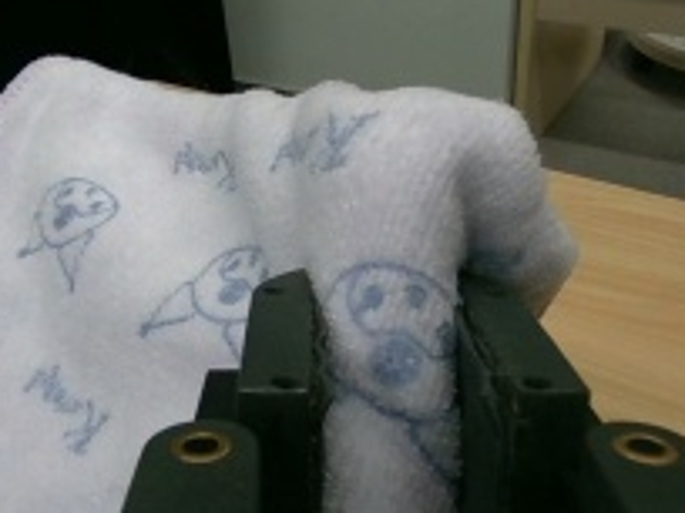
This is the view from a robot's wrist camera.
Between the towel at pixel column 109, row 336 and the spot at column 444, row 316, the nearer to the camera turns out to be the spot at column 444, row 316.
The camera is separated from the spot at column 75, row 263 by 14.2 cm.
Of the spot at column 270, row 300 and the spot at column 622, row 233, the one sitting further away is the spot at column 622, row 233.
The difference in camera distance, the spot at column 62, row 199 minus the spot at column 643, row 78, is -167.7 cm.
